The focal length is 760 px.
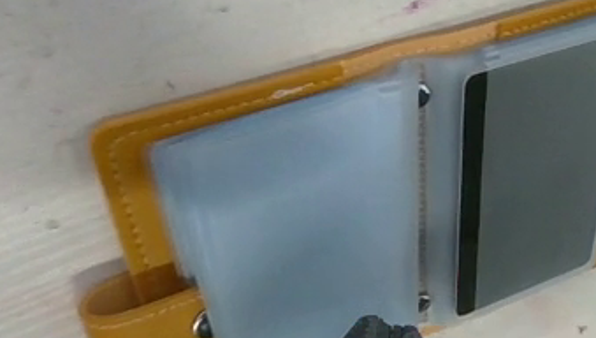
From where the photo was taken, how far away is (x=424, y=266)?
8.64 inches

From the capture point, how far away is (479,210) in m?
0.215

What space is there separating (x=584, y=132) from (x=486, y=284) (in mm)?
56

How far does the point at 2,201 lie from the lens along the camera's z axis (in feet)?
0.557

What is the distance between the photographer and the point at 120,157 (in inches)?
6.70

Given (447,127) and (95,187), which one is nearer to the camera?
(95,187)

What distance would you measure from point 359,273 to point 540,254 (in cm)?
6.7

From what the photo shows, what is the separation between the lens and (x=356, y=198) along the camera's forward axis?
0.631 feet

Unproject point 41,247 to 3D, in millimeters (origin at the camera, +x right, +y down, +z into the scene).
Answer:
(-56, 18, 178)

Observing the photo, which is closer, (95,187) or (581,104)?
(95,187)

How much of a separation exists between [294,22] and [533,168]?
8.4 cm

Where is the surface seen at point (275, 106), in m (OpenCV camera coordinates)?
(-0.004, -0.014, 0.177)

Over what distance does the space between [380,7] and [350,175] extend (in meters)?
0.040

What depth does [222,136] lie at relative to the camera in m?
0.171

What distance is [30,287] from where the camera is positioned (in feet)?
0.598

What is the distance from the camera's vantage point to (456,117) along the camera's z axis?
0.195 m

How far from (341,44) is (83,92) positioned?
0.191ft

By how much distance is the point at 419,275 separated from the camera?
22.1 centimetres

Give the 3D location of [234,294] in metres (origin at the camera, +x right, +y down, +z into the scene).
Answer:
(-0.015, 0.031, 0.189)

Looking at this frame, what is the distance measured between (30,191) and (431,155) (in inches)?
3.76
